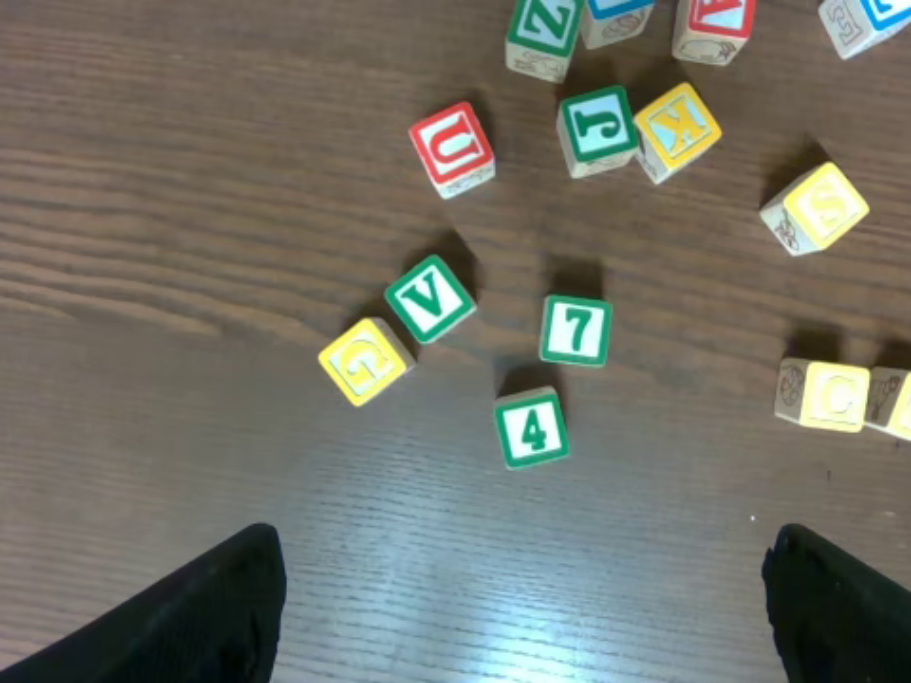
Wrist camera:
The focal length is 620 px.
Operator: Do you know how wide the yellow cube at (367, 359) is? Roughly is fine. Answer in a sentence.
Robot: In reality, the yellow cube at (367, 359) is 0.03 m wide.
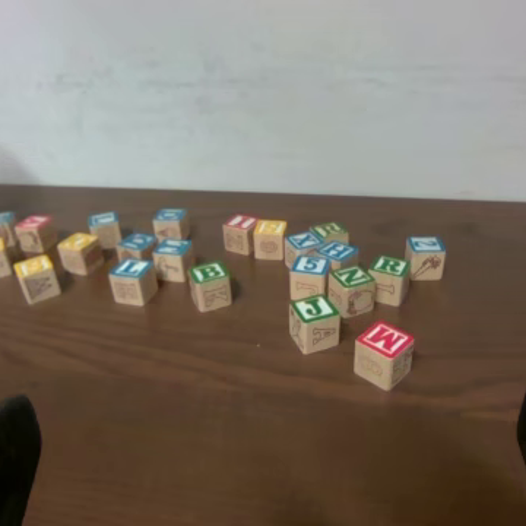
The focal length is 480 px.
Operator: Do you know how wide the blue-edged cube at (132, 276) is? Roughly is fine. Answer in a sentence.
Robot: In reality, the blue-edged cube at (132, 276) is 0.04 m wide.
